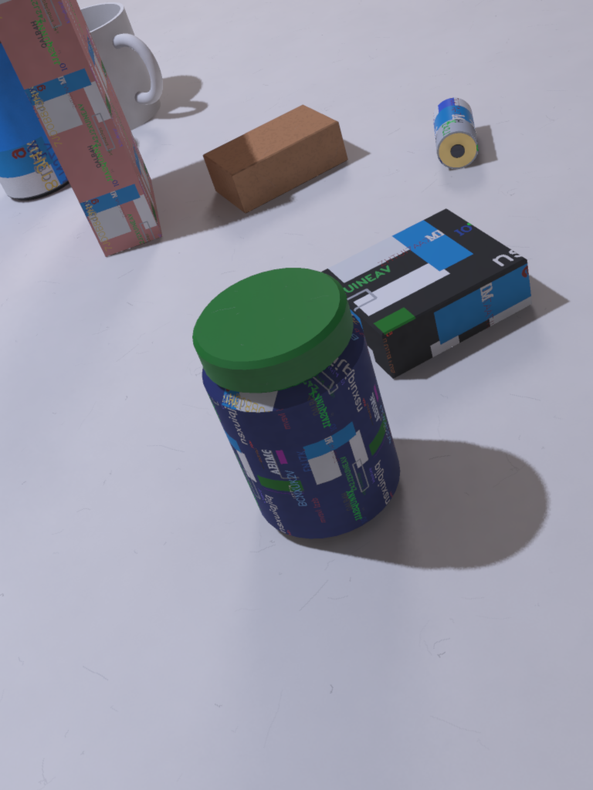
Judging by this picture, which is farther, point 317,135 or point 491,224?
point 317,135

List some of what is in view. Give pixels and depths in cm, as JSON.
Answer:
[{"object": "battery", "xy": [455, 133], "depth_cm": 53.8}, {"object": "jar", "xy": [299, 401], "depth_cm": 30.4}]

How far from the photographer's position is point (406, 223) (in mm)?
523

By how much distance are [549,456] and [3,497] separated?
26.4cm

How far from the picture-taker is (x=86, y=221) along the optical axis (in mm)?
643

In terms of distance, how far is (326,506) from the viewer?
0.339m

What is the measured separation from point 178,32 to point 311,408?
0.743 m

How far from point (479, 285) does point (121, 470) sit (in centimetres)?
19.6

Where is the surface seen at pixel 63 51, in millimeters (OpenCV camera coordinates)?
(-136, -202, 507)

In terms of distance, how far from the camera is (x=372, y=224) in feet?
1.747

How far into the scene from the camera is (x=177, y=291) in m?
0.535

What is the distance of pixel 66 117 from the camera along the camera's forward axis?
1.739 ft

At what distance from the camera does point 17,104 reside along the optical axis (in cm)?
64.8

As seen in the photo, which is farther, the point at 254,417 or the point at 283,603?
the point at 283,603

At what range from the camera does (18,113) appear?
2.138ft

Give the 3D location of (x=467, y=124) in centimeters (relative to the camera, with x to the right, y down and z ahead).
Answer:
(10.8, -17.1, 54.6)

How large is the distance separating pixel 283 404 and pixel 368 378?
0.038 m

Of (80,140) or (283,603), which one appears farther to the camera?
(80,140)
